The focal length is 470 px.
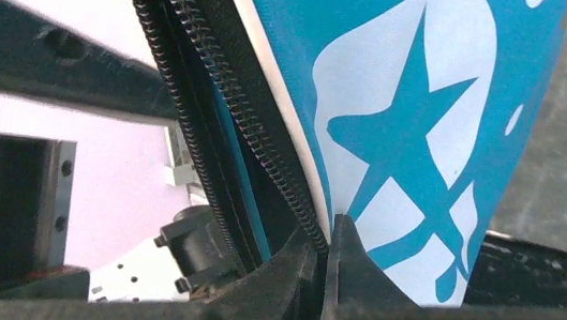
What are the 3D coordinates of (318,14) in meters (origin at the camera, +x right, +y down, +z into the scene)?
(0.009, -0.037, 0.118)

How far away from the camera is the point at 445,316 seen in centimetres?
3.2

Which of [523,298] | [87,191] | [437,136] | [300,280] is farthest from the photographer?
[87,191]

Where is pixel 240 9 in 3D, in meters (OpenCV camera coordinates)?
(-0.009, -0.032, 0.100)

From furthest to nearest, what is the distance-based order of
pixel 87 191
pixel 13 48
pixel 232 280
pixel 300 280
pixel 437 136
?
1. pixel 87 191
2. pixel 232 280
3. pixel 437 136
4. pixel 13 48
5. pixel 300 280

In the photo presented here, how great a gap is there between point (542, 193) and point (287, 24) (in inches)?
9.69

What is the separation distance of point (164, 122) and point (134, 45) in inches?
24.61

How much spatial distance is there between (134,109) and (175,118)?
1.3cm

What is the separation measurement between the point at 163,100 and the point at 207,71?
40mm

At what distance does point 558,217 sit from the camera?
0.277m

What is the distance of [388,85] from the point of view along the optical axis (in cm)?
14.8

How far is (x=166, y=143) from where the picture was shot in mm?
768

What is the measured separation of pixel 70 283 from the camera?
17.5 cm

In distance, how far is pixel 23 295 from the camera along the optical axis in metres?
0.153

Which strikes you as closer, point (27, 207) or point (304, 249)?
point (304, 249)

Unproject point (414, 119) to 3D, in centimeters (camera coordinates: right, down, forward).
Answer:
(4.8, -1.5, 16.5)

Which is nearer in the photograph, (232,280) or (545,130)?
(545,130)

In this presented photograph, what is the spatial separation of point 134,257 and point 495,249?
0.316 metres

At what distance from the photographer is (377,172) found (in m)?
0.163

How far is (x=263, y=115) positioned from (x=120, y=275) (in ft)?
1.225

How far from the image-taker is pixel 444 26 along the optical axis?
156 mm

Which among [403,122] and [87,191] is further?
[87,191]

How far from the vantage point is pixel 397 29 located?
5.54 inches
